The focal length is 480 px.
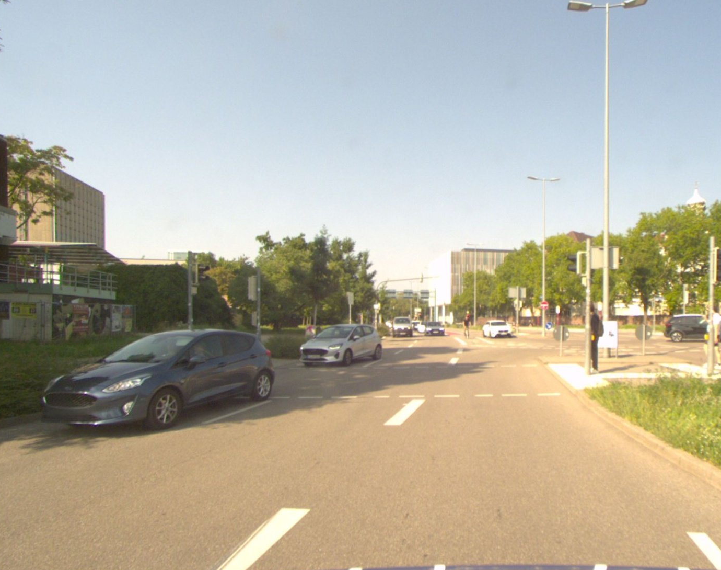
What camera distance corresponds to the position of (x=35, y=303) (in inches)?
864

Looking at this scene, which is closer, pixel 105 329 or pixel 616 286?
pixel 105 329

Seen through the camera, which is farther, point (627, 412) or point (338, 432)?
point (338, 432)

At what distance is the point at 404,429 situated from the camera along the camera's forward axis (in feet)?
23.4

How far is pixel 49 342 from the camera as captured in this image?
20905 mm

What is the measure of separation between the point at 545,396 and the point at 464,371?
520 centimetres

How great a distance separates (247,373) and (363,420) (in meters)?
2.55

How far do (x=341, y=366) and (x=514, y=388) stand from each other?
8114mm

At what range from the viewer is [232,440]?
7190 millimetres

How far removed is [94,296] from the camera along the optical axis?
24.8 m

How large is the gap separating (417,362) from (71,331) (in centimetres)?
1541

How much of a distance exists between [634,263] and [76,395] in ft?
193

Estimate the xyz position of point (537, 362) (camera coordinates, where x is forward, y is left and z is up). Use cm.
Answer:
(1599, -642, -277)

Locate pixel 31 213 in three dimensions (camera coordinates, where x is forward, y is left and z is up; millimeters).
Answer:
(45068, 26150, 5514)

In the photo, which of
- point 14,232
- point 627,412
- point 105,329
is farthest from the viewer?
point 14,232

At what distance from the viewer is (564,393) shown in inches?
371

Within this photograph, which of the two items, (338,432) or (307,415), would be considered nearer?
(338,432)

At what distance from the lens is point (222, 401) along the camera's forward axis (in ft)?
28.8

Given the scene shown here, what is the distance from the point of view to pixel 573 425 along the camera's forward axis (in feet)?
21.8

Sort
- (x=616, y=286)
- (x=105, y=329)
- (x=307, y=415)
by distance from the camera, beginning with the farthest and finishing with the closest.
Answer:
(x=616, y=286)
(x=105, y=329)
(x=307, y=415)

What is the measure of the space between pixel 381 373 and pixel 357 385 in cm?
276

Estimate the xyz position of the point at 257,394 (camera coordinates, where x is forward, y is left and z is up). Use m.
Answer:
(9.59, 1.89, -2.16)

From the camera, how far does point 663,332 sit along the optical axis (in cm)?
2461
